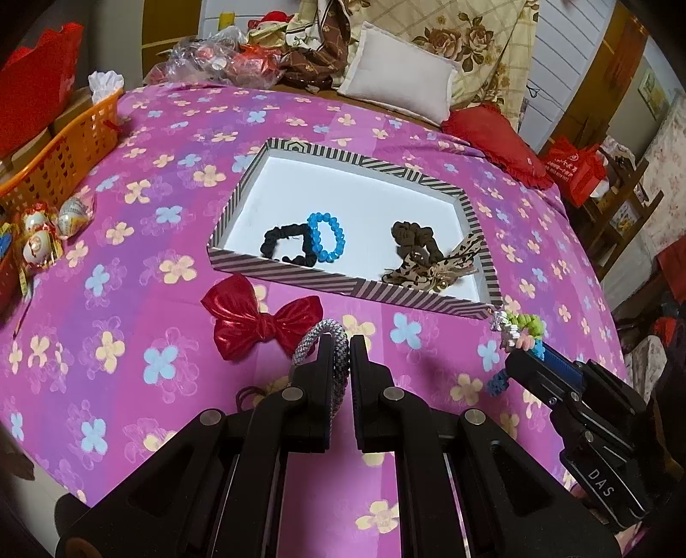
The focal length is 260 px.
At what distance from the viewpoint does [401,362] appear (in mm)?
244

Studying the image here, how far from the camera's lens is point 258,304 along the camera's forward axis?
0.243m

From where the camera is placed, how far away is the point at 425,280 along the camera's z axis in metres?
0.278

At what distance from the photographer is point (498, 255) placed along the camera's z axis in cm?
38.1

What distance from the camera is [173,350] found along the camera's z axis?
0.649 feet

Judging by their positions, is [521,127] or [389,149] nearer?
[389,149]

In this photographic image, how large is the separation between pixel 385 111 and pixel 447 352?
30.96 inches

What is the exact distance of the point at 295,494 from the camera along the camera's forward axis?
15.8 cm

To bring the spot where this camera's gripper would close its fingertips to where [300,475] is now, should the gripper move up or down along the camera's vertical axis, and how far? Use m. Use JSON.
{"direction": "down", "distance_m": 0.121}

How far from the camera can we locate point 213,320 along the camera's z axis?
223 millimetres

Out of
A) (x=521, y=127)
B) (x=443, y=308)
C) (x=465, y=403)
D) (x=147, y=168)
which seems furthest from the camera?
(x=521, y=127)

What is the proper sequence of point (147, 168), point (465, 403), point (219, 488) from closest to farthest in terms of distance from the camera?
point (219, 488), point (465, 403), point (147, 168)

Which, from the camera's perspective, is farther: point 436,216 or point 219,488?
point 436,216

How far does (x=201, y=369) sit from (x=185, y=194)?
23.3 centimetres

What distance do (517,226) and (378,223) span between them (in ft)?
1.141

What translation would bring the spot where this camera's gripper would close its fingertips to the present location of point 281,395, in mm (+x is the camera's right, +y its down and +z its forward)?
(-18, 2, -53)

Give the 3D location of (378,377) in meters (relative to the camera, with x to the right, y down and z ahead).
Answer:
(0.014, 0.034, 0.089)

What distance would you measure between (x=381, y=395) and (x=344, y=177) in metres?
0.358

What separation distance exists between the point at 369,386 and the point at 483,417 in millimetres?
40

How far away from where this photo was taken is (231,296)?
216mm

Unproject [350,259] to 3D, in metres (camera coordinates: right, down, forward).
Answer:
(0.013, -0.024, 0.297)

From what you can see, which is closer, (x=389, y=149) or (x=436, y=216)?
(x=436, y=216)

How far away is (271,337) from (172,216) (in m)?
0.207

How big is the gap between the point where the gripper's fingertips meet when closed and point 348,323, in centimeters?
12.5

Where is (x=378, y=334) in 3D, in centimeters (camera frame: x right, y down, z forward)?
(3.9, 5.3, 25.6)

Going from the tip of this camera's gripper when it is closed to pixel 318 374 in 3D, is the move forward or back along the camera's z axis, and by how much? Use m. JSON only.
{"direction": "back", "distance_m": 0.041}

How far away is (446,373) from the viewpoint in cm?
24.8
